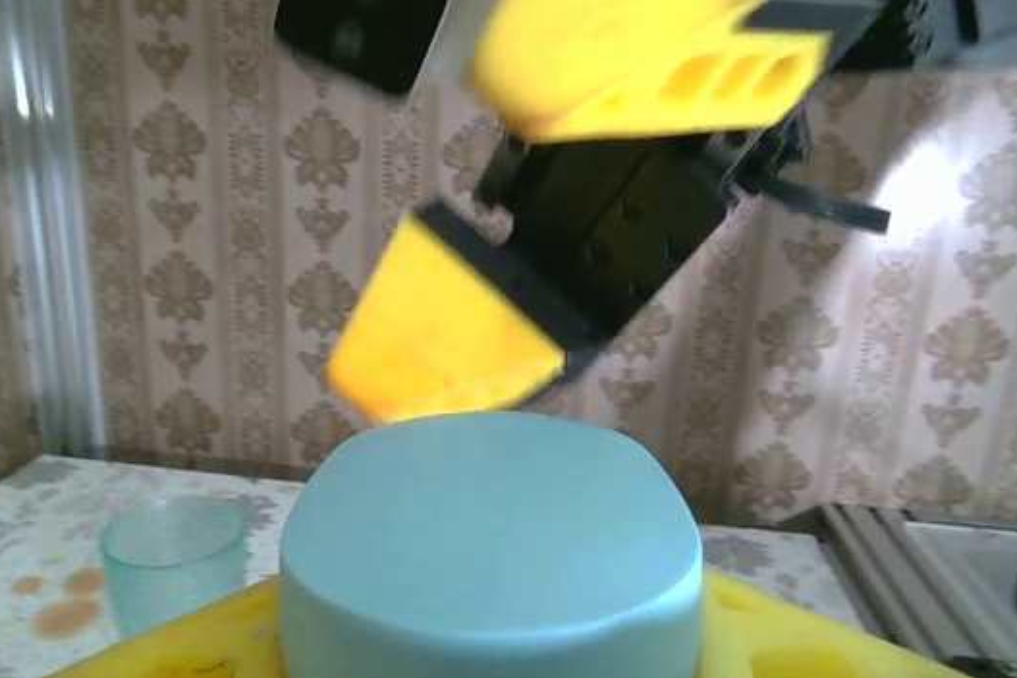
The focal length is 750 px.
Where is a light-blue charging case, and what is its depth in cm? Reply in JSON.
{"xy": [494, 568], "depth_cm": 6.0}
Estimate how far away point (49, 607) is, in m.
0.50
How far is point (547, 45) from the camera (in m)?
0.10
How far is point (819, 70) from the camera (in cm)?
12.9
